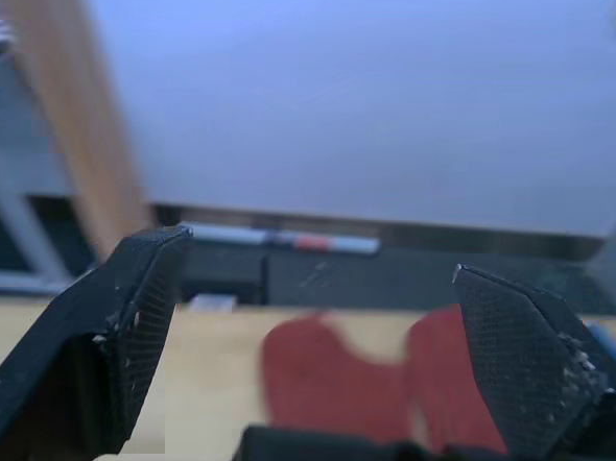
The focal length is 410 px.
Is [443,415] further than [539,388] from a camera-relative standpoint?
Yes

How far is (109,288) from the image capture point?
0.07 metres

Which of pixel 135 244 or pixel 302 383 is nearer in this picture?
pixel 135 244

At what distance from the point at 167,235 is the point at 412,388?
0.22m

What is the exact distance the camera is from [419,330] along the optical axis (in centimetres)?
28.6

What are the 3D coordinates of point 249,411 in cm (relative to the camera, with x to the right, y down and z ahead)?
(-3.8, 11.6, 26.0)

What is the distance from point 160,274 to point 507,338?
69 mm

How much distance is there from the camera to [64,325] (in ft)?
0.20

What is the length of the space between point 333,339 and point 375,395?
0.05m

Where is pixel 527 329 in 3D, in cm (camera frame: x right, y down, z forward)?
(4.0, 1.8, 7.5)

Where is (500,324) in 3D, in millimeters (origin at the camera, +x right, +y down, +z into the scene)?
(39, 19, 84)

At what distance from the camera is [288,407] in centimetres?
25.4

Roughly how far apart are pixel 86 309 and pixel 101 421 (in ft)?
0.07

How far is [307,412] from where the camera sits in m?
0.25

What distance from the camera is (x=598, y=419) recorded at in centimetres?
6.1

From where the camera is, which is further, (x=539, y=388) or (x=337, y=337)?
(x=337, y=337)

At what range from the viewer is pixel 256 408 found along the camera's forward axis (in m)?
0.26

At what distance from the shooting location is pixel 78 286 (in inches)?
2.62

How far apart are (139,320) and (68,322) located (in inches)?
0.41

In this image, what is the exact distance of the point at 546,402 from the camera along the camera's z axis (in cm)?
6.9
